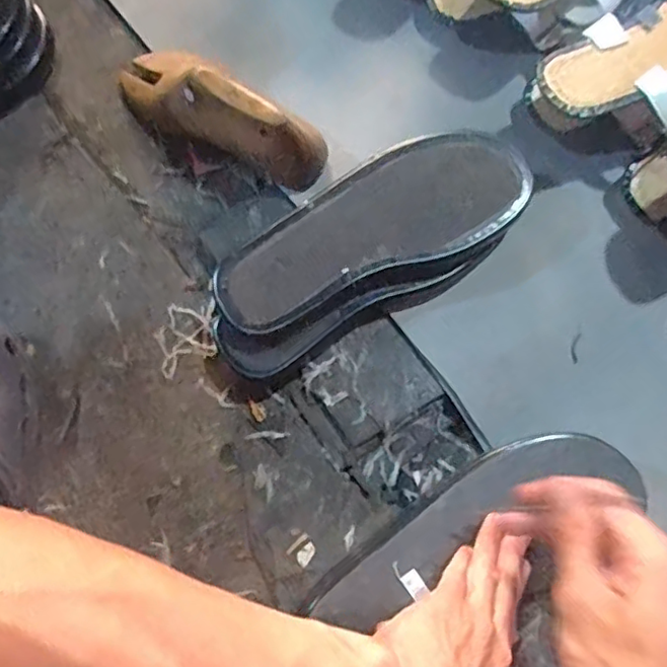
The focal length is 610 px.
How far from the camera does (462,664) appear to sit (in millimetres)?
317

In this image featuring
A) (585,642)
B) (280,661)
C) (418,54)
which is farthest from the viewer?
(418,54)

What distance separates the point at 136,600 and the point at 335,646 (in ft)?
0.309

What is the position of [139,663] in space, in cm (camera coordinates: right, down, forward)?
(-7.8, 13.2, 24.4)

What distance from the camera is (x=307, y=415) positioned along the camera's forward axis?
50.7 centimetres

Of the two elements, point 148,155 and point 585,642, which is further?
point 148,155

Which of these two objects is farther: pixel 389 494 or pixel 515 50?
pixel 515 50

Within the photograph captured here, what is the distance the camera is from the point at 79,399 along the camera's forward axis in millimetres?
527

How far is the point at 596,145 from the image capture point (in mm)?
529

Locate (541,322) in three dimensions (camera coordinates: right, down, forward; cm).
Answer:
(17.1, -0.9, 50.0)

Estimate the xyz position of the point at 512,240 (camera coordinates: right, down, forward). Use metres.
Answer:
(0.147, -0.076, 0.501)

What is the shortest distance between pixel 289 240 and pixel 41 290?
0.775ft

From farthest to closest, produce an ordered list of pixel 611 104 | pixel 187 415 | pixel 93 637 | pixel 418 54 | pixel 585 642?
pixel 418 54 > pixel 187 415 > pixel 611 104 > pixel 585 642 > pixel 93 637

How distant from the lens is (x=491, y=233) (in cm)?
47.1

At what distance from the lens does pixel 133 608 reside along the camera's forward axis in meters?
0.251

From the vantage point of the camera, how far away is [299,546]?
493 mm

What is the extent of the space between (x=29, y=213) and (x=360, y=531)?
405 mm

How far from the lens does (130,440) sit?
51.9cm

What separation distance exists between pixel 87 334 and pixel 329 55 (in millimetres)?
347

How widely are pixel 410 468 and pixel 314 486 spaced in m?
0.081

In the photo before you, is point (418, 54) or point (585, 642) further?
point (418, 54)

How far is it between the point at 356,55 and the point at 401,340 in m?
0.286

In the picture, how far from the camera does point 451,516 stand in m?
0.435
